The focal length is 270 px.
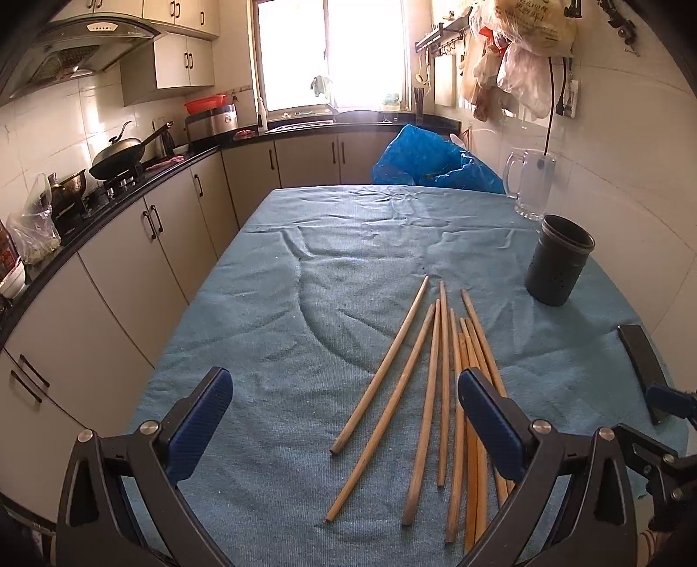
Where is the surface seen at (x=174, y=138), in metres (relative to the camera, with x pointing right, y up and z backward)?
(-1.266, 1.134, -1.426)

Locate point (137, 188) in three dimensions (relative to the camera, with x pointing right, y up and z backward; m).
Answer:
(-0.843, 0.419, -0.774)

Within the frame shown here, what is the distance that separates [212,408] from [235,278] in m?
0.290

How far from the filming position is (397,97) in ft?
5.301

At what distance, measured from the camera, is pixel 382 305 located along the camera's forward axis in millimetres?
303

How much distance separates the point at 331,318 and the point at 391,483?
0.179 meters

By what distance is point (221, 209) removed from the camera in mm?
1471

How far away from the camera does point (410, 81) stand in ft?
4.839

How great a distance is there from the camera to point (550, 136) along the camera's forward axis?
0.530 meters

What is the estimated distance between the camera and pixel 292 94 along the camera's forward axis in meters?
1.658

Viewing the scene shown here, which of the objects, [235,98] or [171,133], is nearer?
[171,133]

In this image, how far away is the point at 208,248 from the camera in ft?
4.431

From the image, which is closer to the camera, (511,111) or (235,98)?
(511,111)

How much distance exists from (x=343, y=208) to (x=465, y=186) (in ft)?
1.268

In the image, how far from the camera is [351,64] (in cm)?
147.8

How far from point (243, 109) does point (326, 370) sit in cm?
216.4

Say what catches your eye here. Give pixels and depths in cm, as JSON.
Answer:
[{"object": "rumpled blue cloth", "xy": [349, 244], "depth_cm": 40.6}]

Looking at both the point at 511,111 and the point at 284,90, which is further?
the point at 284,90
